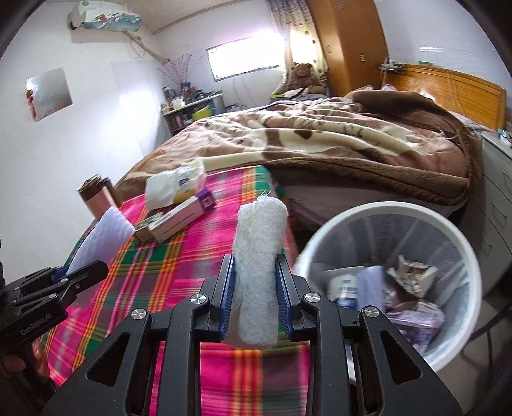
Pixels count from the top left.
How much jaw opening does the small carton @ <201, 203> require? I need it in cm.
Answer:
About 3.8 centimetres.
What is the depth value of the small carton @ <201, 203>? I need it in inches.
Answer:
About 13.8 inches.
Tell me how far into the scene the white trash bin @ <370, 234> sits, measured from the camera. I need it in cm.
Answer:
About 26.1 centimetres.
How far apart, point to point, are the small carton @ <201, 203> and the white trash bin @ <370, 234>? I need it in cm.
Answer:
About 29.1 centimetres.
